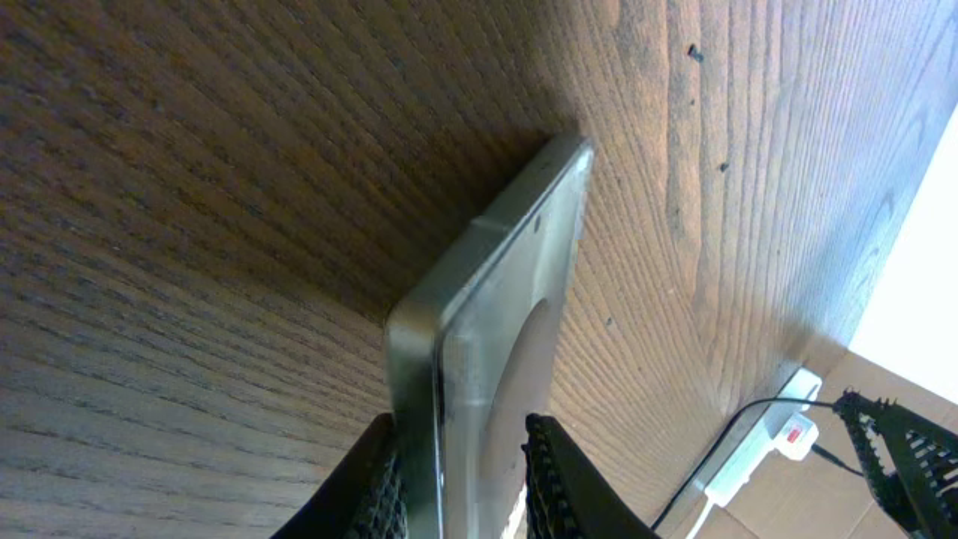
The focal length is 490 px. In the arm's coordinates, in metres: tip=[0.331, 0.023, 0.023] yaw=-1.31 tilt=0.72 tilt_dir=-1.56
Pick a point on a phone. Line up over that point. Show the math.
Phone: pixel (494, 324)
Where the gripper would land: (465, 429)
Offset right in the picture ≈ 0.013 m
Offset up in the picture ≈ 0.016 m
Picture right, in the arm's axes = (cos(yaw), sin(yaw)) = (cos(-1.31), sin(-1.31)) = (0.258, -0.966)
Picture up, in the arm's axes = (-sin(yaw), cos(yaw)) = (0.966, 0.258)
Move = offset right · picture right + offset up · picture up = 0.013 · (0.258, -0.966) + 0.016 · (0.966, 0.258) = (0.019, -0.008) m
New position = tip + move = (0.331, 0.023) + (0.019, -0.008) = (0.350, 0.015) m
Distance to move = √(0.019² + (-0.008)²) = 0.021 m
Lined up already (within 0.02 m)? 0.021 ≥ 0.02, so no
